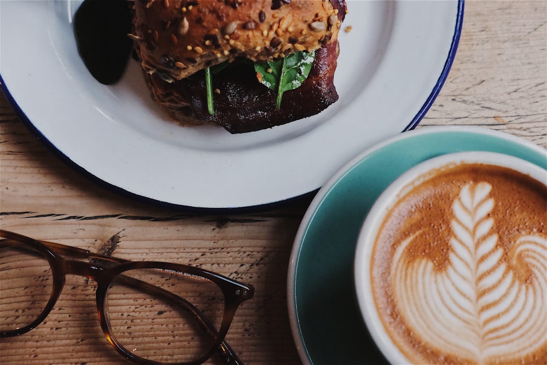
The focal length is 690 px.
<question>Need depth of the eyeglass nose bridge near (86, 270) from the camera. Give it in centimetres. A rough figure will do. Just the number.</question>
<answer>28</answer>
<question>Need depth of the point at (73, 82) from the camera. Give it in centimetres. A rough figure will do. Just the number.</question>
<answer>28</answer>
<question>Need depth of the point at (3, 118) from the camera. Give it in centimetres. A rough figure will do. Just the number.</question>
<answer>29</answer>
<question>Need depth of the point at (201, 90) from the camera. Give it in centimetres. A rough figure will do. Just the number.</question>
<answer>27</answer>
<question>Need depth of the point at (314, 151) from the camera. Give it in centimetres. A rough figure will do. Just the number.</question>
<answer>27</answer>
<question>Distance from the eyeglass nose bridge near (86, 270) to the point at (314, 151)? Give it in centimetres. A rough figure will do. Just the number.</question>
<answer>10</answer>
